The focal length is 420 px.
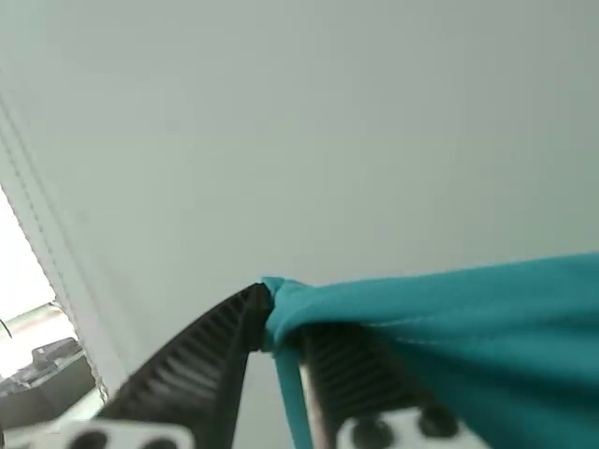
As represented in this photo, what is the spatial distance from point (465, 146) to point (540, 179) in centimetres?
6.4

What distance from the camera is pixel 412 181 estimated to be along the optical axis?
358 millimetres

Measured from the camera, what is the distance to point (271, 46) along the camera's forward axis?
364 millimetres

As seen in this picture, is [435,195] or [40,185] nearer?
[435,195]

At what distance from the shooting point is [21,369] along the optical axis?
1.759 ft

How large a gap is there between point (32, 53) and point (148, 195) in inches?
7.20

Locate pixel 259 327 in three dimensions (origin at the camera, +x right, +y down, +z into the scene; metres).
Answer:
(-0.011, 0.029, 0.120)

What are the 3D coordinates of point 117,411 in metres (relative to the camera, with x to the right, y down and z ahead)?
(-0.034, 0.035, 0.080)

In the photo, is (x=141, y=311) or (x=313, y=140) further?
(x=141, y=311)

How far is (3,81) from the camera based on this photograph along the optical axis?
0.427 meters

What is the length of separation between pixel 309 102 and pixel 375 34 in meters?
0.075

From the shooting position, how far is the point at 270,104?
37.2 centimetres

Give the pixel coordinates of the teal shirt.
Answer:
[450, 310]

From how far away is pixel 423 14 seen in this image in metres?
0.334

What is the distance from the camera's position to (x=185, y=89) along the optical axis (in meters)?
0.387

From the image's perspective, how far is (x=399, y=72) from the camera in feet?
1.132

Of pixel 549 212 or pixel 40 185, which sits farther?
pixel 40 185
